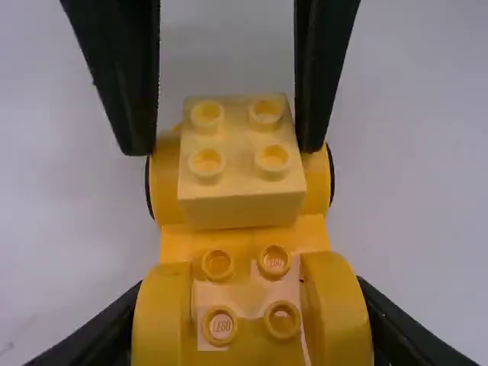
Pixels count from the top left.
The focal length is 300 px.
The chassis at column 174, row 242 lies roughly 0.030 metres from the fingertips.
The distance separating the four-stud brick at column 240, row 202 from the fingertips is 0.035 metres.
